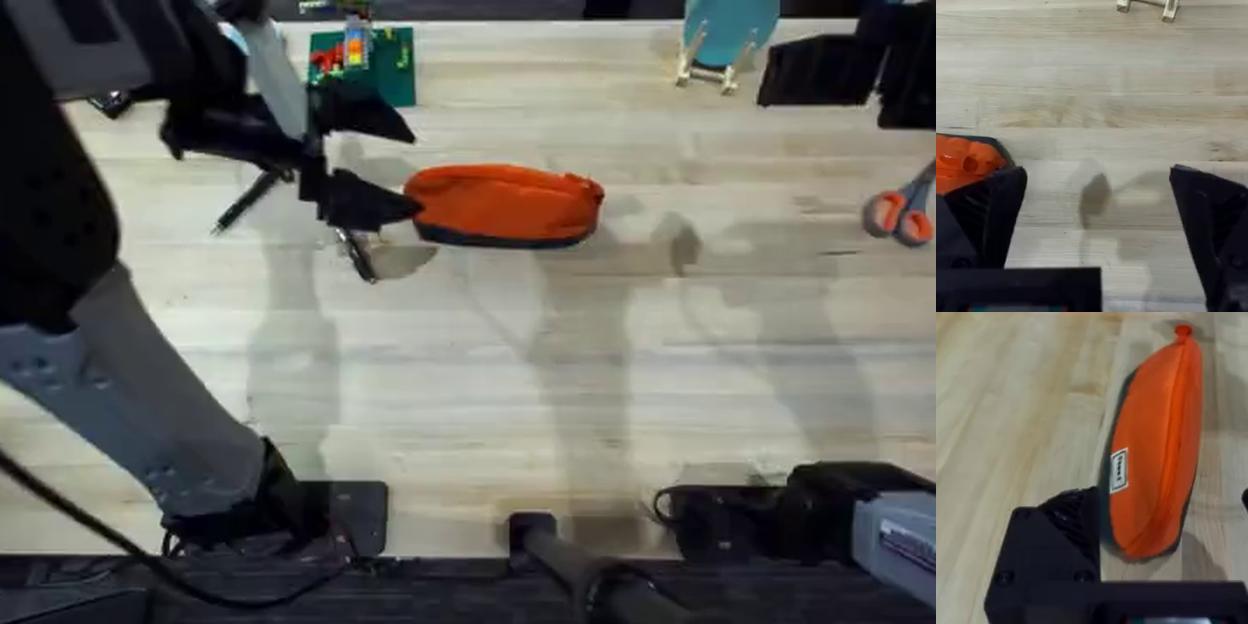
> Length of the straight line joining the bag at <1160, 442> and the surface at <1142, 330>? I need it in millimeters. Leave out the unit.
279
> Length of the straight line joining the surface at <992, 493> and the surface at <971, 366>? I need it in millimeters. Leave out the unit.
171
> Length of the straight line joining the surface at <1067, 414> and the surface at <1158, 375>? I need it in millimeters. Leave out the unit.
116
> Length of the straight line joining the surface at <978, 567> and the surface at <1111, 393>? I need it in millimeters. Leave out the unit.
235
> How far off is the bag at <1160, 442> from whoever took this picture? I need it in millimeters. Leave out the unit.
229
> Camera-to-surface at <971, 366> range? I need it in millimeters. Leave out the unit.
373
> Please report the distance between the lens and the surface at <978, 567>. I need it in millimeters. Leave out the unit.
256
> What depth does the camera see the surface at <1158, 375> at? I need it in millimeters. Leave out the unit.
273
